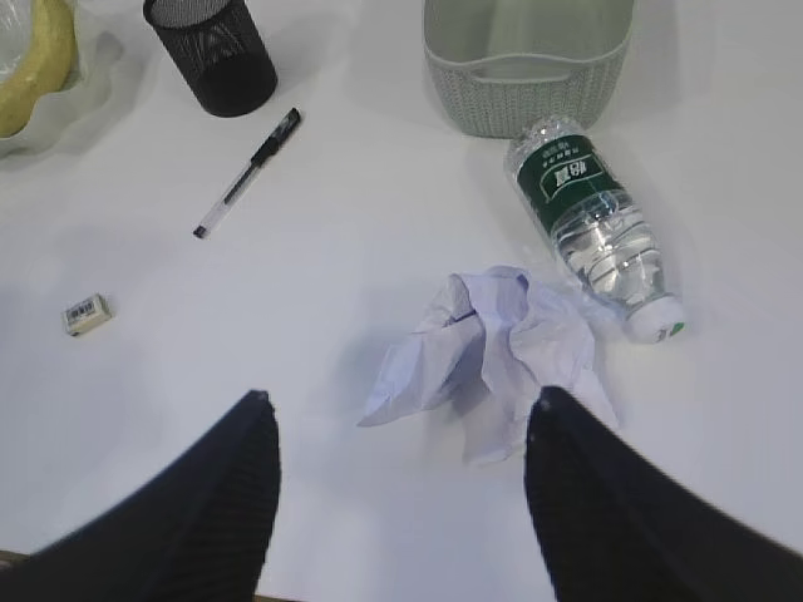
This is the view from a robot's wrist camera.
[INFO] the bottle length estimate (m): 0.171
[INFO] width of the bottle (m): 0.059
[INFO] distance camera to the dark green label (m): 0.413
